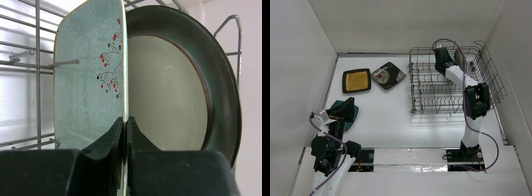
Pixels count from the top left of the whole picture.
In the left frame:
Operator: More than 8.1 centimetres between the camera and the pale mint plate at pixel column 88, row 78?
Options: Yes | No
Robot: Yes
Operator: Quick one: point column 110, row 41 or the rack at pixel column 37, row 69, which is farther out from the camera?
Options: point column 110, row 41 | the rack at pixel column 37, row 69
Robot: the rack at pixel column 37, row 69
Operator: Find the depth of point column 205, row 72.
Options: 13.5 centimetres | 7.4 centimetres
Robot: 13.5 centimetres
